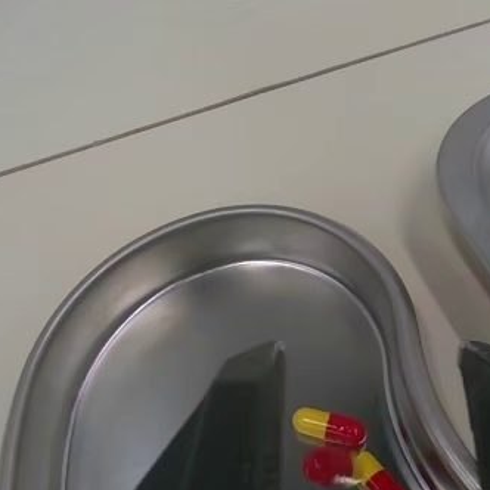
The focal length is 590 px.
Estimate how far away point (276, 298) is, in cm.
17.6
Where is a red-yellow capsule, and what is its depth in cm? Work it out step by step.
Pixel: (326, 427)
Endpoints: (293, 421), (367, 437)
Span in pixels = sqrt((367 - 293)^2 + (437 - 421)^2) = 76 px
True span ≈ 2.0 cm
Distance from the camera = focal length * true span / span in pixels = 590 * 2.0 / 76 = 15.5 cm
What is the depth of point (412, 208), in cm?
19.6
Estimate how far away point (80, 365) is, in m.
0.169
